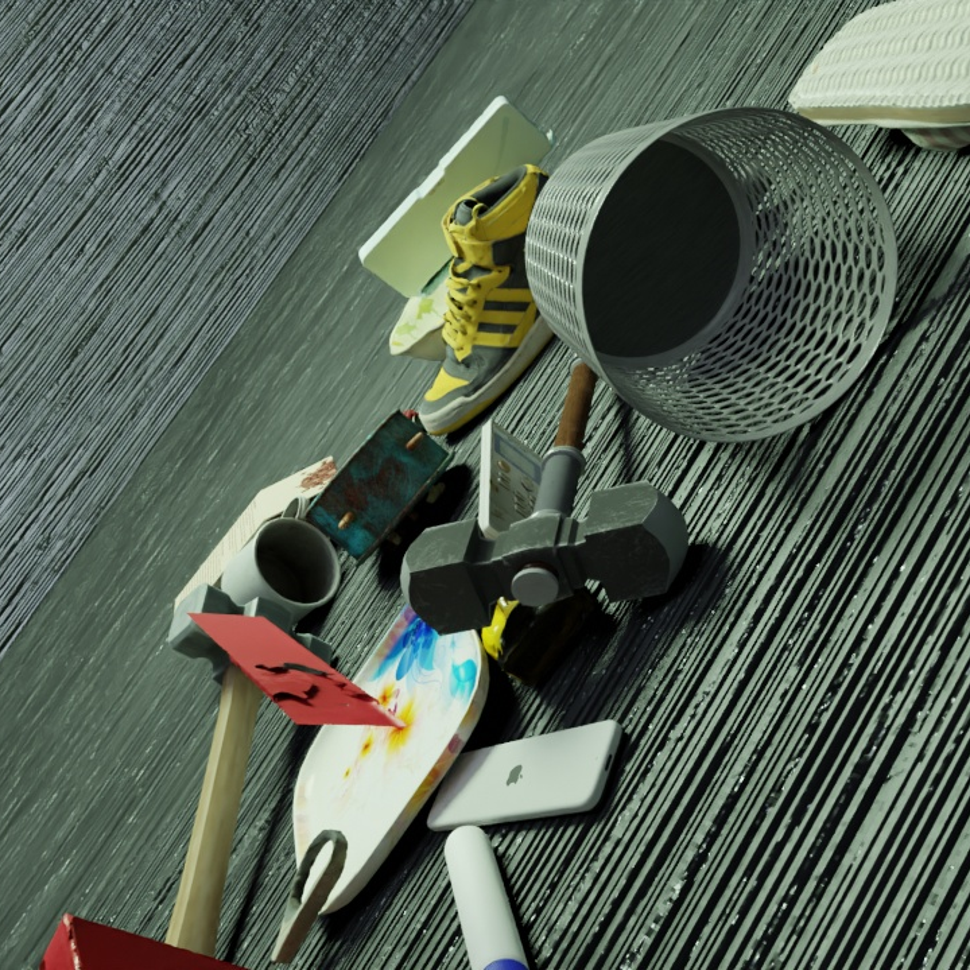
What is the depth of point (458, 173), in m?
1.105
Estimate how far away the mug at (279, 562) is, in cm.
107.7
